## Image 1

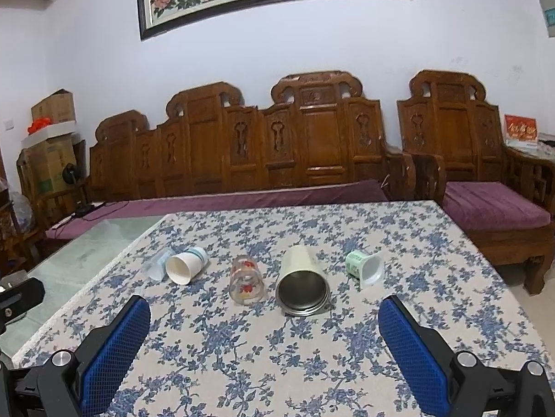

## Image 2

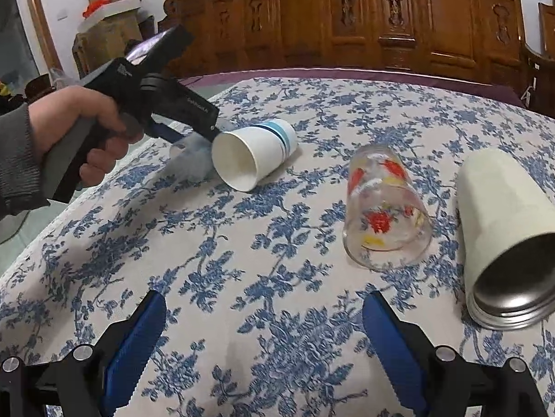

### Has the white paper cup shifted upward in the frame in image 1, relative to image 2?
no

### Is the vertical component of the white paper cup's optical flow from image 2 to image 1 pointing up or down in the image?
down

